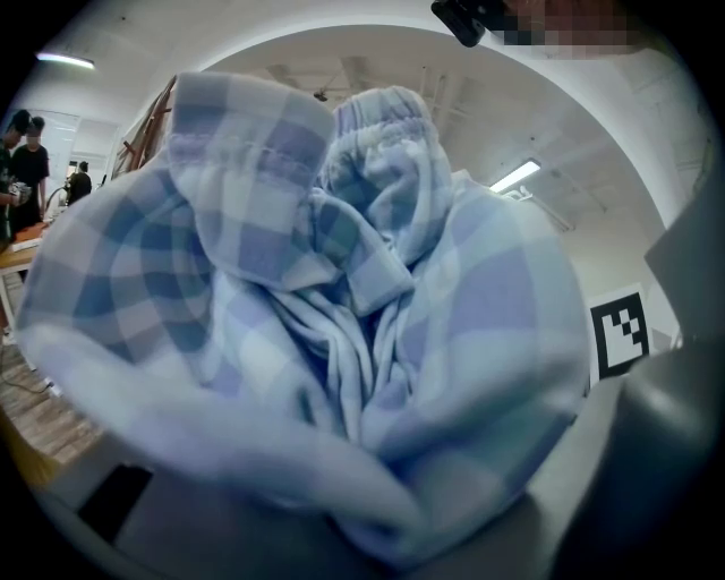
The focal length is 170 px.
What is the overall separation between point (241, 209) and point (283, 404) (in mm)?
107

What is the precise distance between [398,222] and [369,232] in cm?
2.0

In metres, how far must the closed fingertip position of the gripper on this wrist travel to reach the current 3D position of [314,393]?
0.047

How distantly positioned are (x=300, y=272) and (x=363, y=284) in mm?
39

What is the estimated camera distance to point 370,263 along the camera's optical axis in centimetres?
10.5

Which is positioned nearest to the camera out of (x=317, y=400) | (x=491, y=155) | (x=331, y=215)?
(x=317, y=400)

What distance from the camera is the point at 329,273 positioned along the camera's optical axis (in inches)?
4.09

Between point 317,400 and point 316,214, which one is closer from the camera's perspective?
point 317,400

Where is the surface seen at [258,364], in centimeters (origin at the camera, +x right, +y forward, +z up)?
(-5.2, 7.3, -3.9)

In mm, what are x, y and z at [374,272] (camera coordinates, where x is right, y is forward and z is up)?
(7, 104, 9)

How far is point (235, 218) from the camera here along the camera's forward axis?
8.3 cm

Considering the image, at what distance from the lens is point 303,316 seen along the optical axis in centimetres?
9.6

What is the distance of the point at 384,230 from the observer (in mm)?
111

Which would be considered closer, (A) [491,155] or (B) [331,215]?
(B) [331,215]

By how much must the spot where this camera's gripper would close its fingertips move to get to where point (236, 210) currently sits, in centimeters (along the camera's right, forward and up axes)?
(-8.2, -2.8, 9.8)

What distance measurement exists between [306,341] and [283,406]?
3.7cm

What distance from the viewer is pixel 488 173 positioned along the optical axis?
2.542m

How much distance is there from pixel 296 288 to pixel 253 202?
0.186 feet

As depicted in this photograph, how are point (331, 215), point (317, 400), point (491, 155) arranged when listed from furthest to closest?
1. point (491, 155)
2. point (331, 215)
3. point (317, 400)

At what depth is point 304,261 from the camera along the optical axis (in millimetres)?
101

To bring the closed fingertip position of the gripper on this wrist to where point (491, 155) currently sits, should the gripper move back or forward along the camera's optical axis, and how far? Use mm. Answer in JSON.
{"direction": "forward", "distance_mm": 2124}

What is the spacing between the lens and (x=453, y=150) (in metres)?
2.593

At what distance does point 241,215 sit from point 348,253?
7.0 centimetres

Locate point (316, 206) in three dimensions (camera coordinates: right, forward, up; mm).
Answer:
(-31, 107, 54)

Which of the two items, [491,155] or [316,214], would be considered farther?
[491,155]

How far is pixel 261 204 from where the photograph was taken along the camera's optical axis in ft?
0.273
